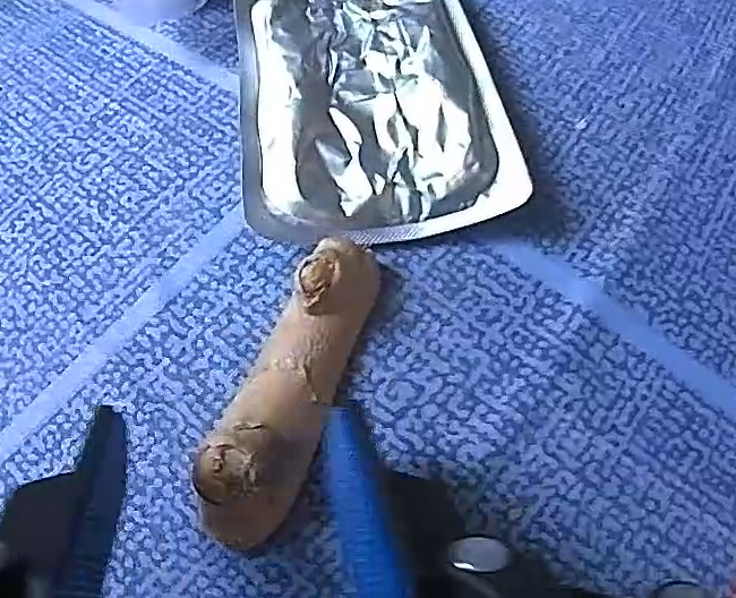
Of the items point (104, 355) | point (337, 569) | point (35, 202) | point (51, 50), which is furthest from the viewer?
point (51, 50)

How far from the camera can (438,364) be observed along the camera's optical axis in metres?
0.152

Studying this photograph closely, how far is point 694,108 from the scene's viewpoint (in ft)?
0.616

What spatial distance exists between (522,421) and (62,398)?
0.336 feet

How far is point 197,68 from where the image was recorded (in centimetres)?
19.7

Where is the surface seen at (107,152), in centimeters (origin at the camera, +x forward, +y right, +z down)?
(18.2, -7.2, -4.1)

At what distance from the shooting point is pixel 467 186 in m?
0.163

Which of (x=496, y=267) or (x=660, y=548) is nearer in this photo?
(x=660, y=548)

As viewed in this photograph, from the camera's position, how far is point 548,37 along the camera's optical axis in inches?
7.93

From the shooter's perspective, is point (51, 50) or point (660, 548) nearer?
point (660, 548)

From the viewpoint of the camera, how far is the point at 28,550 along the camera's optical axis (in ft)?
0.246

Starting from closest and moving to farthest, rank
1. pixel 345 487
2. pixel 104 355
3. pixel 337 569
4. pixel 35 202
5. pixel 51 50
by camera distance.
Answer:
pixel 345 487
pixel 337 569
pixel 104 355
pixel 35 202
pixel 51 50

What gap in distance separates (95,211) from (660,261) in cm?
14.6

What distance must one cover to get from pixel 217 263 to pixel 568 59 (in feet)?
0.397

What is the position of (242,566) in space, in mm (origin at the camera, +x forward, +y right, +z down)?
(131, -23, 54)

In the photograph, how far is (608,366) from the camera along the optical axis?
0.497 ft

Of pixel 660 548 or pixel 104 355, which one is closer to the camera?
pixel 660 548

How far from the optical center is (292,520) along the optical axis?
0.136 meters

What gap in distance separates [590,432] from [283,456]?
2.59 inches

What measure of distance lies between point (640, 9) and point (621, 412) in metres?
0.140

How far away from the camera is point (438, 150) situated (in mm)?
167

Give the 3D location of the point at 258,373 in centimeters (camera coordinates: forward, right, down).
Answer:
(14.3, -2.2, 1.5)

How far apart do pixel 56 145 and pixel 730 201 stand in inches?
7.56
